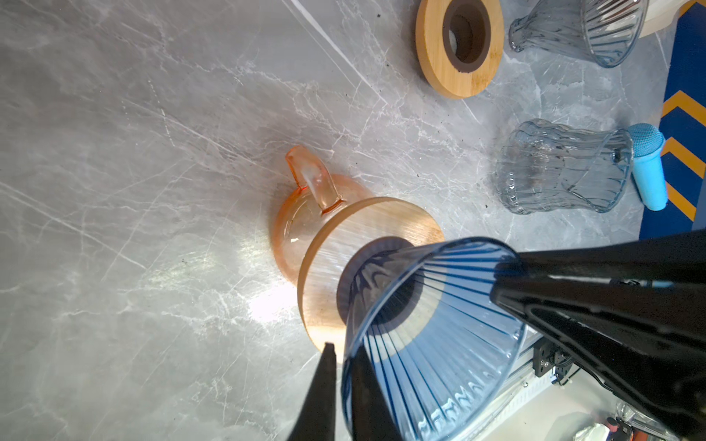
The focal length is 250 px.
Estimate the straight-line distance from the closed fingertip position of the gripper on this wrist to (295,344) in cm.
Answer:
17.4

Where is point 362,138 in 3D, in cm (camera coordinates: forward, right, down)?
(23.3, 1.8, -6.8)

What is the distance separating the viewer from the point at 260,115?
195mm

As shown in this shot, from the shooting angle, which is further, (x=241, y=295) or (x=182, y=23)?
(x=241, y=295)

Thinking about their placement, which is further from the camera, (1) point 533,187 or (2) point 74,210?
(1) point 533,187

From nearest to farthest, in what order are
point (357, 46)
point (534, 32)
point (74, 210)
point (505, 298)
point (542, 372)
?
point (505, 298), point (74, 210), point (357, 46), point (534, 32), point (542, 372)

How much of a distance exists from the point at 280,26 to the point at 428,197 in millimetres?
205

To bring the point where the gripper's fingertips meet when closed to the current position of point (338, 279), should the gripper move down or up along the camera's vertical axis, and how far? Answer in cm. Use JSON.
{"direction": "up", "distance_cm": 1.8}

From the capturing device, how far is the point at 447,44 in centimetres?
22.0

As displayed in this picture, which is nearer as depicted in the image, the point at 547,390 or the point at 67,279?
the point at 67,279

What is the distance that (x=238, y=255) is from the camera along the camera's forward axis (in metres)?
0.209

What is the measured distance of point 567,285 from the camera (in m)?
0.093

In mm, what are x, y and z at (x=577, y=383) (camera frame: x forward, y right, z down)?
(543, 513, 344)

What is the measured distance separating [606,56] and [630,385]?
11.08 inches

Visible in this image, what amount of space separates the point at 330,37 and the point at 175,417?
1.084 feet

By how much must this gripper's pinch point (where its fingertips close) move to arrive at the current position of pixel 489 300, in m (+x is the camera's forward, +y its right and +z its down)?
(0.034, 0.076, -0.010)

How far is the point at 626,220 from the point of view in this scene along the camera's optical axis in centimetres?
49.5

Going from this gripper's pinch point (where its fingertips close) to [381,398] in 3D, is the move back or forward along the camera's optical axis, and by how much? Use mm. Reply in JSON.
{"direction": "back", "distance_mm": 27}

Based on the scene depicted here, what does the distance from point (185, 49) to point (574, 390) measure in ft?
2.830

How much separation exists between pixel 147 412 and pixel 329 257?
215 millimetres

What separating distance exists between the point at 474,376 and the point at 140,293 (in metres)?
0.229

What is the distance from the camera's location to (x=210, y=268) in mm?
202

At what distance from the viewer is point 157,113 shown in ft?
0.556

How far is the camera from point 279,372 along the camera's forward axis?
0.805ft

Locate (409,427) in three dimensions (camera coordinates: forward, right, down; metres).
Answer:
(0.117, 0.031, 0.094)

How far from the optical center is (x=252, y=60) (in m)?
0.186

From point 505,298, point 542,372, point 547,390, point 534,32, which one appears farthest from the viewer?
point 547,390
